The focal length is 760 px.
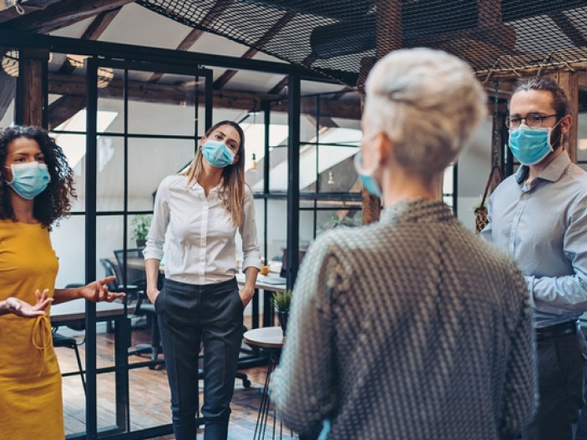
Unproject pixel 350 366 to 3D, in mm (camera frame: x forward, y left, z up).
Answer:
(1106, -82, -212)

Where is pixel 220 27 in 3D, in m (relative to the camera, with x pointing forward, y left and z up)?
(3.26, 0.31, 0.83)

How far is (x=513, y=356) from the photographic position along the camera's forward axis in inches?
48.8

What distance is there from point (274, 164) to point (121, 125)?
17.9 feet

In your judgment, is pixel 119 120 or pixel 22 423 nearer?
pixel 22 423

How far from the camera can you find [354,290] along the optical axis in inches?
42.7

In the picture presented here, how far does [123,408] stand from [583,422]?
2264mm

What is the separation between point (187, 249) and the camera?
3.17 m

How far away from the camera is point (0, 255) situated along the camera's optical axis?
2261 mm

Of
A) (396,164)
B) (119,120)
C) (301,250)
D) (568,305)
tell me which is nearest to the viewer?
(396,164)

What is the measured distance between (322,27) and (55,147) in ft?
4.28

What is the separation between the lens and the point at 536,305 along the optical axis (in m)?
2.13

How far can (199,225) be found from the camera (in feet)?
10.5

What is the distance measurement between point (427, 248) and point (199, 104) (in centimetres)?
318

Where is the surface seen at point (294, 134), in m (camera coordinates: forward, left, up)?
(4.58, 0.00, 0.51)

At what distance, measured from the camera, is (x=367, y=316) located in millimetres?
1085

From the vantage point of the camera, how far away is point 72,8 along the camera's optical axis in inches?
131

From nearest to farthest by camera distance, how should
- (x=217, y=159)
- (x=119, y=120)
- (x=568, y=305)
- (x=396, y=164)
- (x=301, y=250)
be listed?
(x=396, y=164) < (x=568, y=305) < (x=217, y=159) < (x=119, y=120) < (x=301, y=250)

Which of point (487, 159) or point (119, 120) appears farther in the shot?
point (487, 159)

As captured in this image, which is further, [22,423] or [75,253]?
[75,253]

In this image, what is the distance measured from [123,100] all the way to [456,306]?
3.16 m

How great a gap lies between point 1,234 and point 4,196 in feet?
0.43

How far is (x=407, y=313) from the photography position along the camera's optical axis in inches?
43.2
